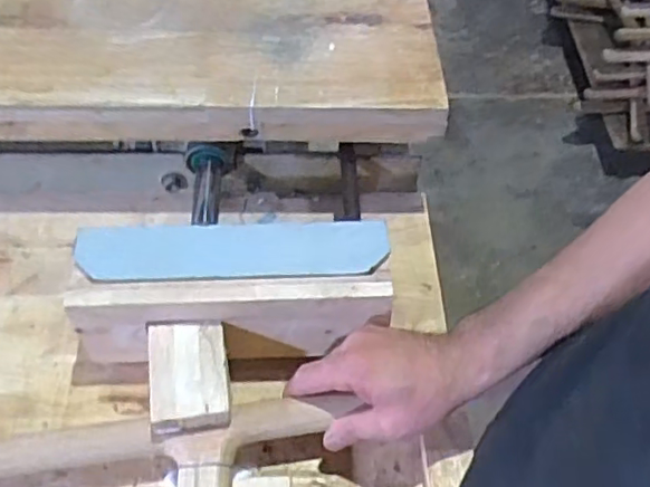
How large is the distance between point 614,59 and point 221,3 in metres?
1.138

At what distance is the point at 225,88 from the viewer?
62.9cm

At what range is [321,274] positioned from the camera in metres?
0.541

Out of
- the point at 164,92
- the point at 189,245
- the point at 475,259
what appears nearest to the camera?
the point at 189,245

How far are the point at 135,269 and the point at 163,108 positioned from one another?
16.3 centimetres

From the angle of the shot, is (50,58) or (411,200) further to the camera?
(411,200)

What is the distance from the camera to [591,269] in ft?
1.547

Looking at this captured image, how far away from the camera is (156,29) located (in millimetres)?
679

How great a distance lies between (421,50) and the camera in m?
0.659

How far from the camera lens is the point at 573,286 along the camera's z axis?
0.473m

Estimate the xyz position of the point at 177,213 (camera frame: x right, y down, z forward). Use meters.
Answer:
(-0.156, -0.031, 0.719)

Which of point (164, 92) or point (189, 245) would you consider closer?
point (189, 245)

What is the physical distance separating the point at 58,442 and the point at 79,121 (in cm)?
28.4

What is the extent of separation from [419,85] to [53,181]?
0.391 meters

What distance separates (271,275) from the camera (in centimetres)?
53.9

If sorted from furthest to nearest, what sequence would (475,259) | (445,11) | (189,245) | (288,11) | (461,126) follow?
(445,11)
(461,126)
(475,259)
(288,11)
(189,245)

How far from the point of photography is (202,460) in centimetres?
50.7

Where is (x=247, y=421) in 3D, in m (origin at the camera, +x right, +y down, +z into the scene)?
(-0.060, 0.137, 0.526)

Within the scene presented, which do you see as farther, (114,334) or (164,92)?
(164,92)

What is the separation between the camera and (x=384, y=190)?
73.7 cm

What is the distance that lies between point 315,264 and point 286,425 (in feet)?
0.418

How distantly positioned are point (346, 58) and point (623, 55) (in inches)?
43.78

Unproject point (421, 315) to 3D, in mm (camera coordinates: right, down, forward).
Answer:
(93, 69, 658)
